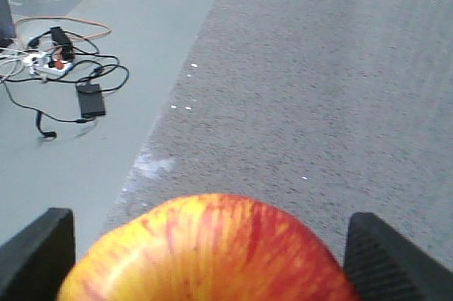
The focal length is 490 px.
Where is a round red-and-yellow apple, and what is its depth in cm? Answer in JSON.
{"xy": [218, 284], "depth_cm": 9.0}
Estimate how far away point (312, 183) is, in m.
0.612
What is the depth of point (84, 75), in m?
2.281
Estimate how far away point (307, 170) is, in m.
0.631
